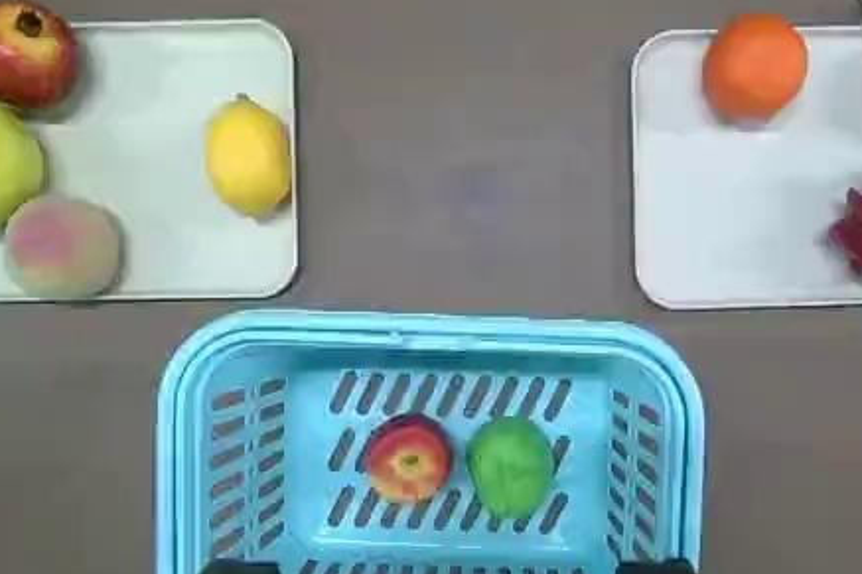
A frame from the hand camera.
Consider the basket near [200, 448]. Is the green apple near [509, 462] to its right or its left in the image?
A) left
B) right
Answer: B
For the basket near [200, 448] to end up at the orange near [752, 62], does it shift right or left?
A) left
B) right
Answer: B
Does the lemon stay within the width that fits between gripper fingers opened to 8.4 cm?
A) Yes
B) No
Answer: A
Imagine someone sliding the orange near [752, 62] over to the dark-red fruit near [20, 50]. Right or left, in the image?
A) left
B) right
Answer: A
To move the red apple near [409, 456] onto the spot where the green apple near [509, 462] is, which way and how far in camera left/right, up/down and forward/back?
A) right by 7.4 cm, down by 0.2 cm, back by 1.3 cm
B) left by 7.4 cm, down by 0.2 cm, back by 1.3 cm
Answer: A
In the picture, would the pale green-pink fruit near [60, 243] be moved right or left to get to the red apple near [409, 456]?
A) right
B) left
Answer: A
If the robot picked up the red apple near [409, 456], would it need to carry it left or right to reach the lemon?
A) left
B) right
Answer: A
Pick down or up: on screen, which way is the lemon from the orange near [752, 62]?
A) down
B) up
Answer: A
